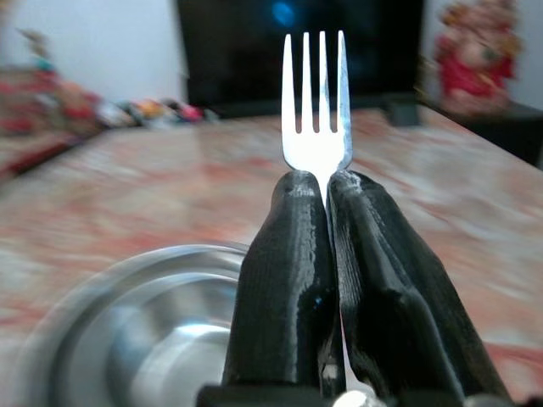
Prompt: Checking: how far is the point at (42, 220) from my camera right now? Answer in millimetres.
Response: Along the camera's viewing axis, the point at (42, 220) is 453 millimeters out.

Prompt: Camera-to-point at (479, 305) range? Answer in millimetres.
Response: The range from the camera to the point at (479, 305) is 277 millimeters.

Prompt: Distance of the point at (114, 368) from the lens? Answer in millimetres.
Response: The point at (114, 368) has a depth from the camera of 203 millimeters.

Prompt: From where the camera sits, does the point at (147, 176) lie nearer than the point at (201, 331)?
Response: No

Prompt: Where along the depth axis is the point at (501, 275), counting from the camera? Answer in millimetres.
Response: The point at (501, 275) lies at roughly 308 millimeters from the camera.

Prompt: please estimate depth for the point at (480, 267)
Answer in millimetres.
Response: The z-distance from the camera to the point at (480, 267) is 320 millimeters.

